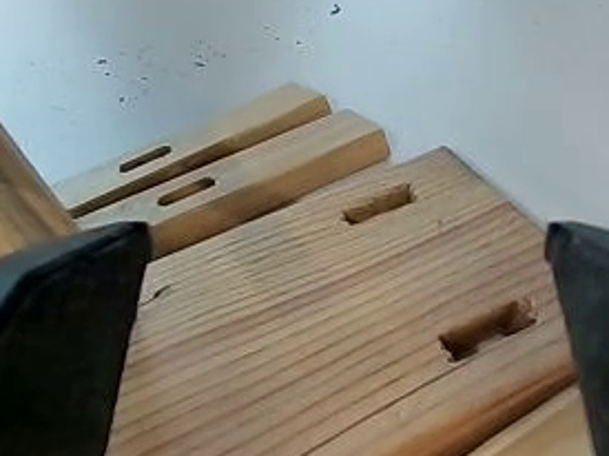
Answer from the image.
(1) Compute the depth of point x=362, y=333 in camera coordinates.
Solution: 24.2 centimetres
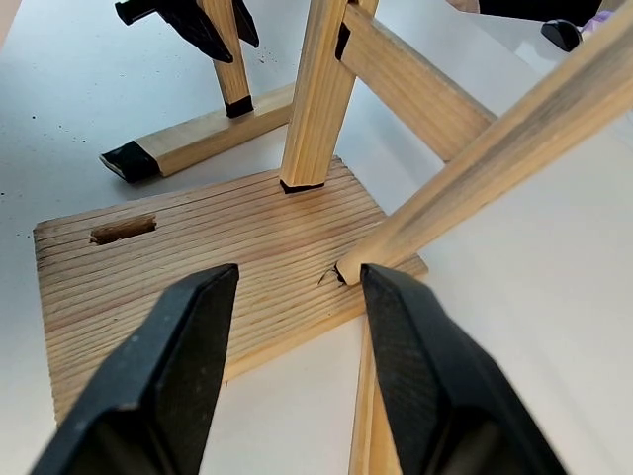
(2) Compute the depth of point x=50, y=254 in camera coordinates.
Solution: 17.6 centimetres
